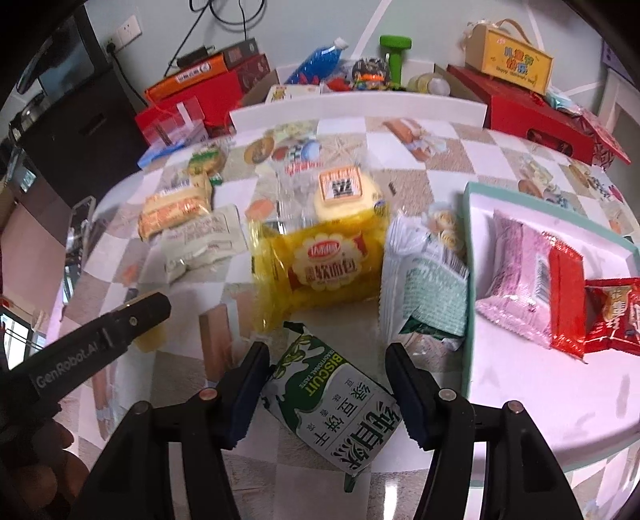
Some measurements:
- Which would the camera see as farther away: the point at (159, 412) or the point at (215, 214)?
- The point at (215, 214)
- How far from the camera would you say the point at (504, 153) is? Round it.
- Approx. 23 centimeters
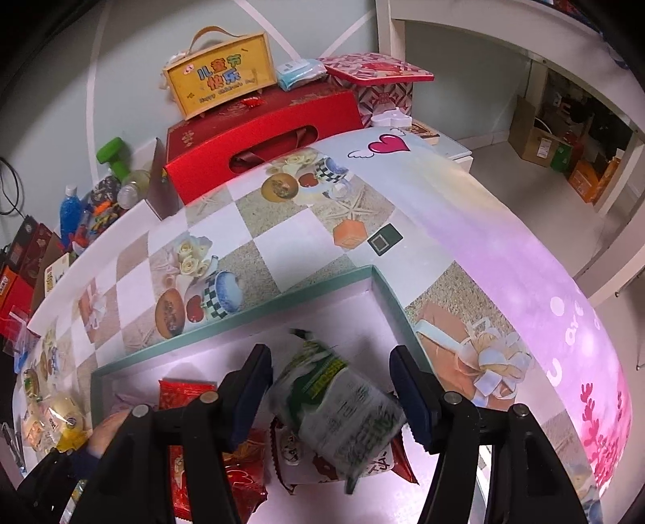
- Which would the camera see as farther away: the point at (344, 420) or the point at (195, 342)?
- The point at (195, 342)
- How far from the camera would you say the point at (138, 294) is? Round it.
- Approx. 22 centimeters
